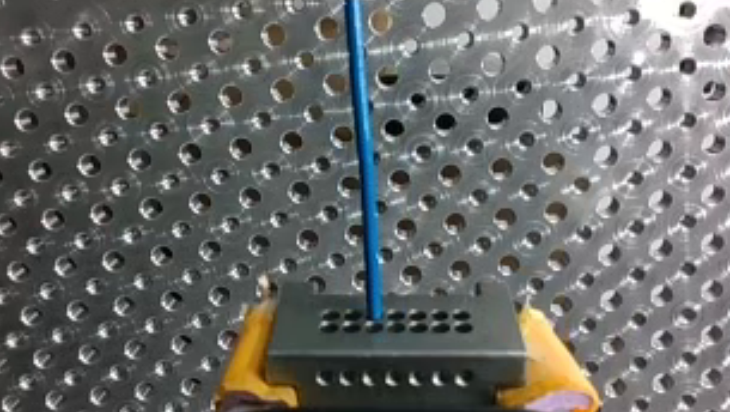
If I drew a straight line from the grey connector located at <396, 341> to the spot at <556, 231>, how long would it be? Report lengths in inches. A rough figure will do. 7 inches.
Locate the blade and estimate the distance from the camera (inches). Can't see any blade.
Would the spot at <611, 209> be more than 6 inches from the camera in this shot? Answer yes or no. Yes.
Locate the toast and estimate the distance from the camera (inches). No toast visible.
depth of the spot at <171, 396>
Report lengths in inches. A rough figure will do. 12 inches.
